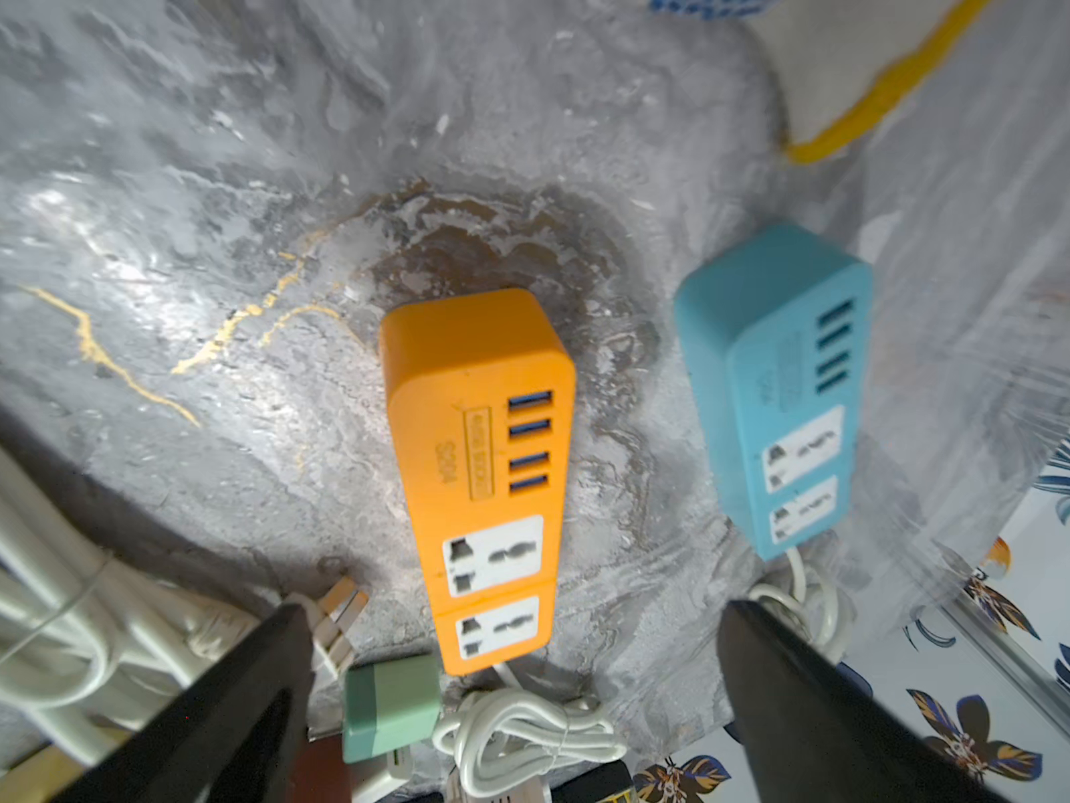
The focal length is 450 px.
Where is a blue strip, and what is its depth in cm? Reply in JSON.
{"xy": [785, 389], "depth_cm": 15.0}
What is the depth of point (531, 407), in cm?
12.0
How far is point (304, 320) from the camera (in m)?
0.12
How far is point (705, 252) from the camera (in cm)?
14.7
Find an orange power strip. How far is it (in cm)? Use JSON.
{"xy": [479, 473], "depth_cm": 12.6}
